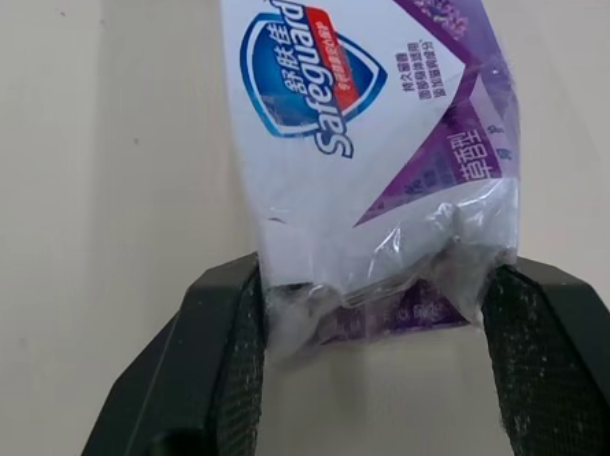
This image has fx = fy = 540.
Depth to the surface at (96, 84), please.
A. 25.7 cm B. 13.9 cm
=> B
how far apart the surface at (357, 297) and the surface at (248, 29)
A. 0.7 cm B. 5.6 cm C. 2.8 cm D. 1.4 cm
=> B
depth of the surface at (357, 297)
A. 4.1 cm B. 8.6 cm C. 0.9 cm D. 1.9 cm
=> B
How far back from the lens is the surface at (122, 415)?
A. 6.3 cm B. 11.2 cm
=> A
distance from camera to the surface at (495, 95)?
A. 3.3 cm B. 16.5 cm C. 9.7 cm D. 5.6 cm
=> C
